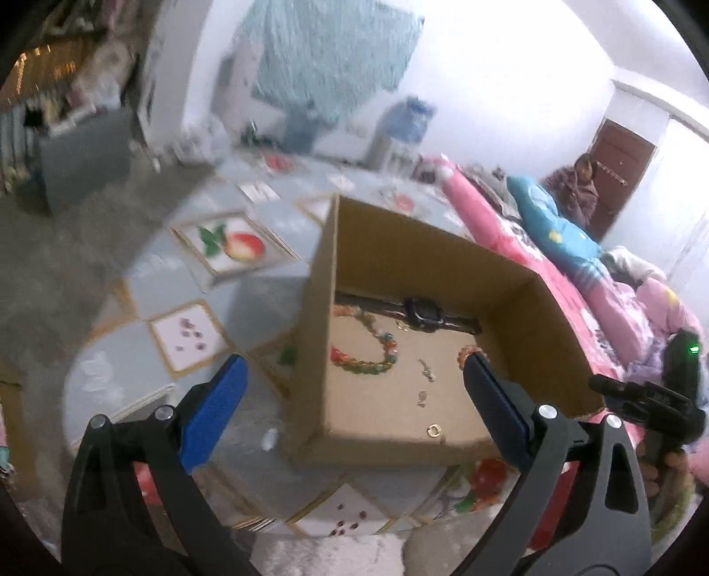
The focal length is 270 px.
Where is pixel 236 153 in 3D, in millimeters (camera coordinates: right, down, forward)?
(-263, -281, 508)

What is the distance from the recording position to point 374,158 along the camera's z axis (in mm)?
2174

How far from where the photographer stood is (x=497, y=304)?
37.1cm

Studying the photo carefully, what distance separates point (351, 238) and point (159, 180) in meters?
1.388

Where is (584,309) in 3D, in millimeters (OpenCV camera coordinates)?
(633, 78, 555)

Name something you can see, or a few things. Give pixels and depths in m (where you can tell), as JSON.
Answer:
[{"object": "dark watch", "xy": [423, 310], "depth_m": 0.337}, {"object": "pink bead bracelet", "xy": [461, 358]}, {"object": "gold ring", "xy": [433, 429]}, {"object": "open cardboard box", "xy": [443, 266], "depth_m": 0.323}, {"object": "multicoloured bead bracelet", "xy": [366, 352]}, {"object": "grey cabinet", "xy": [84, 151]}]

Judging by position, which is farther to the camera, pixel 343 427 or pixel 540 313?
pixel 540 313

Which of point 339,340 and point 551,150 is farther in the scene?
point 551,150

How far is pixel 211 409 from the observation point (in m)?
0.073

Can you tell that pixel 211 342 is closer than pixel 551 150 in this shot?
Yes

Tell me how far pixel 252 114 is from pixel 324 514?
7.704 feet

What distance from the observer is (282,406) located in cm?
20.8

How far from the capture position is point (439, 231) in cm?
29.1

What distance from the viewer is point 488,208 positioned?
2.467 feet

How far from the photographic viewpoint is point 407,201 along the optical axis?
63.2cm

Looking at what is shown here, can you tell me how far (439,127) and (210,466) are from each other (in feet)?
8.176

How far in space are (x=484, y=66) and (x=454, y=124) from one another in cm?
65.3

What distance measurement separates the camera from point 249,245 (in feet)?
1.082
